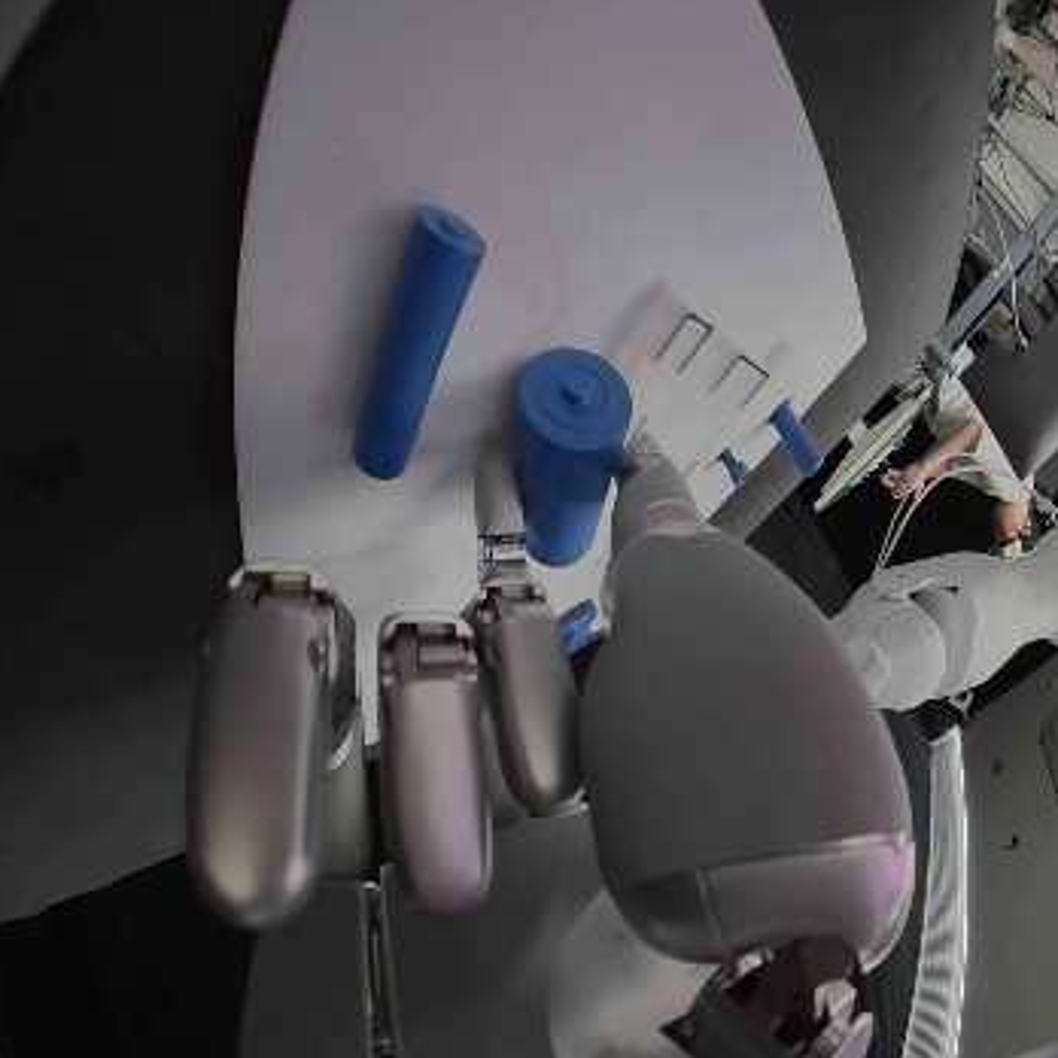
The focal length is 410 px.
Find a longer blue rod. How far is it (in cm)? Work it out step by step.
Pixel: (418, 342)
Endpoints: (362, 474), (456, 217)
Span in the image = sqrt((456 - 362)^2 + (474 - 217)^2) = 274 px
Actual span ≈ 4.9 cm
Distance = focal length * actual span / span in the image = 410 * 4.9 / 274 = 7.3 cm
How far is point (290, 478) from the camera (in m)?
0.086
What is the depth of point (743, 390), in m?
0.164
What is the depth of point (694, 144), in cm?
8.1
